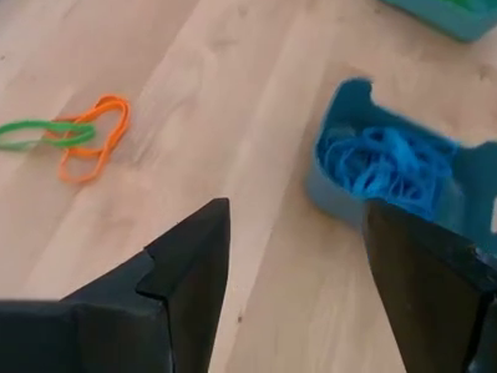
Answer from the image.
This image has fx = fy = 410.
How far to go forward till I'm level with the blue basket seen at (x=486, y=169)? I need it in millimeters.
206
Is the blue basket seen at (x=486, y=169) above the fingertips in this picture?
yes
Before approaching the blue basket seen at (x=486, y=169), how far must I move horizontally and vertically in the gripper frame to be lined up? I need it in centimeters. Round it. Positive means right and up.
17, -7
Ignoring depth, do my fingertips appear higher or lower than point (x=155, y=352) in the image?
higher
